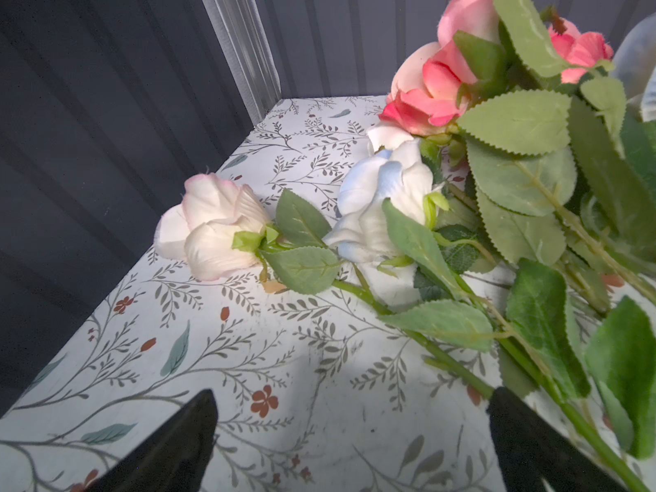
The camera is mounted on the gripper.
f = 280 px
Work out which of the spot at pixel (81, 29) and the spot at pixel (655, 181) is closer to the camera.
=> The spot at pixel (655, 181), I think.
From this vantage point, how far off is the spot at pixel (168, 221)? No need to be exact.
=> Its depth is about 17 cm.
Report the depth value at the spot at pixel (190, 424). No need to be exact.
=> Close to 8 cm.
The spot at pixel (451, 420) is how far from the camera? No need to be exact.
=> I'd estimate 12 cm.
